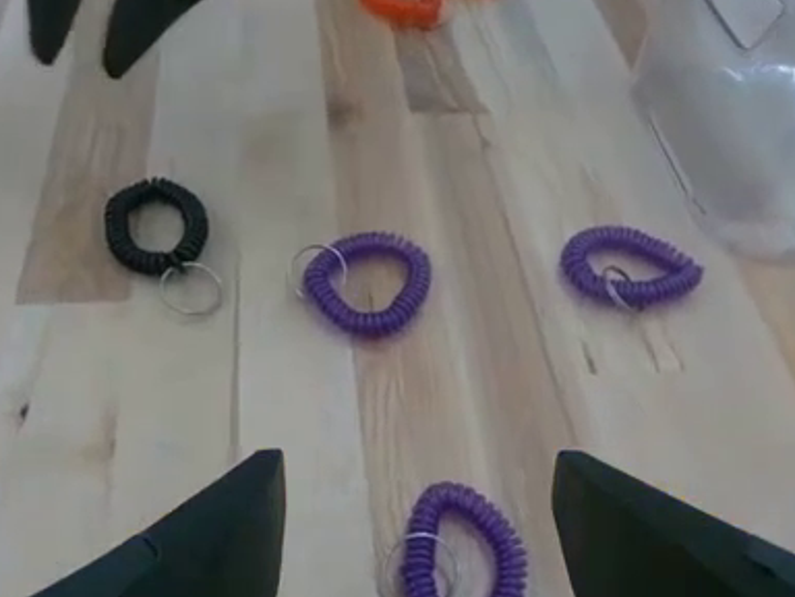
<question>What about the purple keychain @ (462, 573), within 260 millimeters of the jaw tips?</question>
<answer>Yes.</answer>
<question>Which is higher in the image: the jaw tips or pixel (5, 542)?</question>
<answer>The jaw tips.</answer>
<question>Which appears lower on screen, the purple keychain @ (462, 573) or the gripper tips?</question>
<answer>The purple keychain @ (462, 573).</answer>
